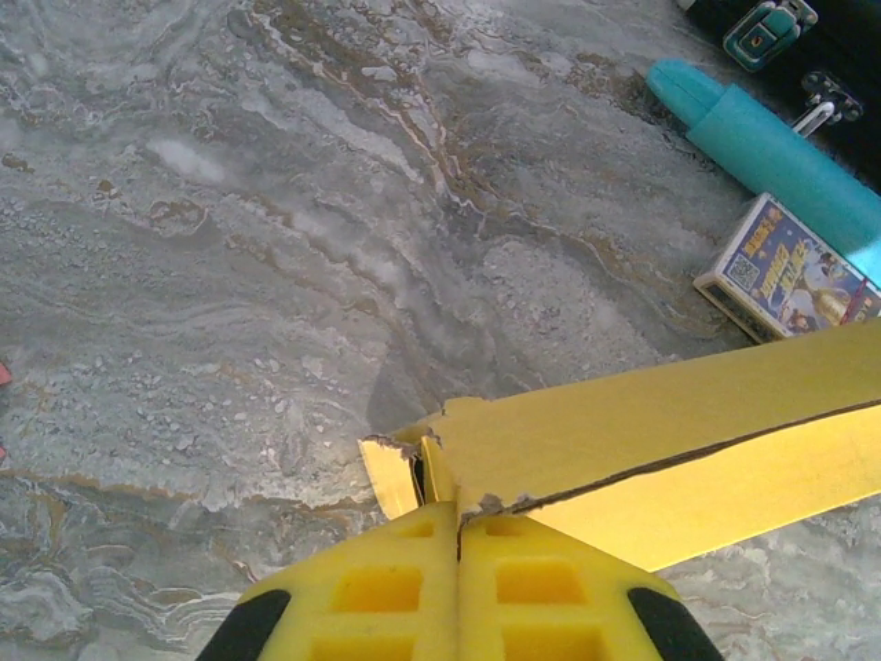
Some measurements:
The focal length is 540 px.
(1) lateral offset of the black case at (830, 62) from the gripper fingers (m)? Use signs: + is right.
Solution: 0.188
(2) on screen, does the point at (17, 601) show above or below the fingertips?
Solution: below
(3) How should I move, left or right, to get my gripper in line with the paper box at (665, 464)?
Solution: right
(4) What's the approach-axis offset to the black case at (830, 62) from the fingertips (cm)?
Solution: 23.3
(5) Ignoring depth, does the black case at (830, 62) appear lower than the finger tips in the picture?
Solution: no
